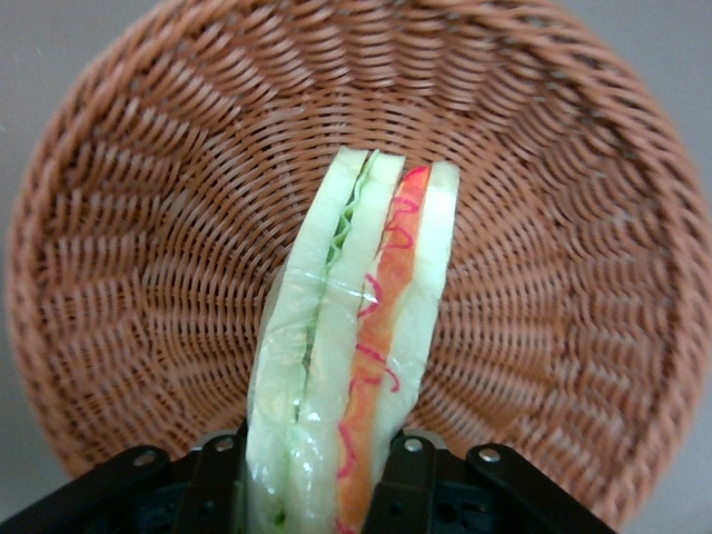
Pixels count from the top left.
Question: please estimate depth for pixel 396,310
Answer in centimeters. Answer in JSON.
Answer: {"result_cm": 12.9}

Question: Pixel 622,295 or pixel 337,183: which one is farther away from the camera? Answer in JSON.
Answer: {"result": "pixel 622,295"}

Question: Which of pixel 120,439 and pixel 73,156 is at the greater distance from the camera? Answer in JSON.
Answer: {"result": "pixel 120,439"}

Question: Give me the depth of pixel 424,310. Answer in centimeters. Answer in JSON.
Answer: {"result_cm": 13.1}

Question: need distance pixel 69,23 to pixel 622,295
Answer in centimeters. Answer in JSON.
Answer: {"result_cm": 29.1}

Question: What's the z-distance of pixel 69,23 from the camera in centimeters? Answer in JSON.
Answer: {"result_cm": 21.1}

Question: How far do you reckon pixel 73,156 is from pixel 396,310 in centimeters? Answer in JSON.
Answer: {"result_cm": 14.3}

